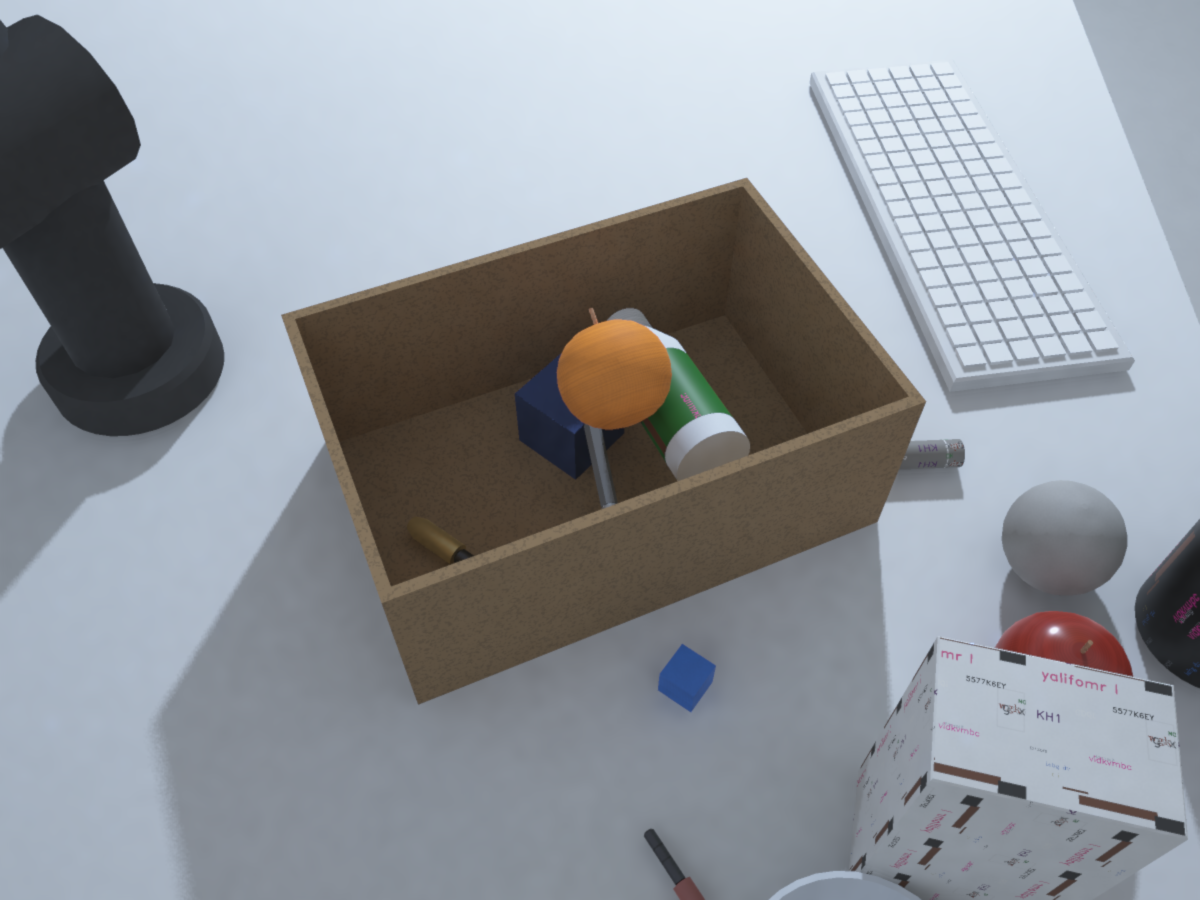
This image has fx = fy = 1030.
Of the spot at x=81, y=309 and the plug seen at x=672, y=869, the more remote from the camera is the spot at x=81, y=309.
The estimated depth of the block seen at x=686, y=677 from the camera is 0.562 meters.
Of the spot at x=53, y=492 and the spot at x=965, y=719, the camera is closer to the spot at x=965, y=719.
The depth of the ball seen at x=1064, y=538 is 0.571 meters.
The range from the camera to the box seen at x=1019, y=779 is 0.388 meters.
From the lens, the spot at x=1072, y=509 is about 0.574 meters away.
Of the spot at x=190, y=724 and the spot at x=429, y=442, the one nearer the lens is the spot at x=190, y=724.
